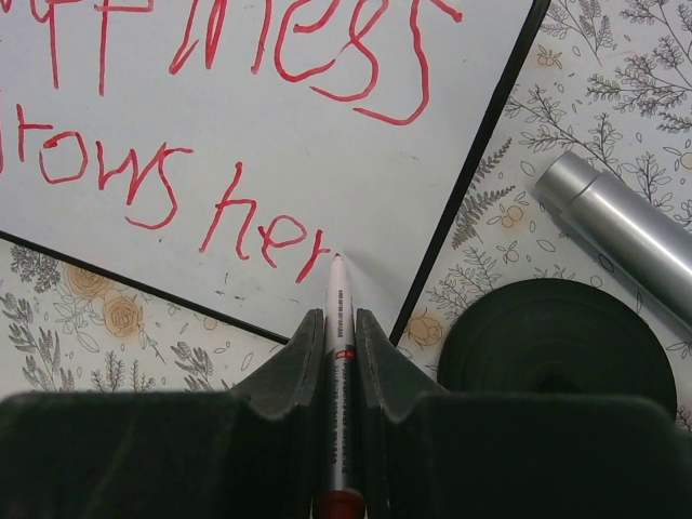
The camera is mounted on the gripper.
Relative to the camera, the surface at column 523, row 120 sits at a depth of 245 mm.
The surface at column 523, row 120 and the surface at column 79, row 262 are 274 mm apart.
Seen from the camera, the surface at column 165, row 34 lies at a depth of 180 mm.
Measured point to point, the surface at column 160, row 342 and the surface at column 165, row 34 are 182 mm apart.
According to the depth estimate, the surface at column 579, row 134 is 238 mm from the camera.
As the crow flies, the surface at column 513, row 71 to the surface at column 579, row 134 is 107 mm.
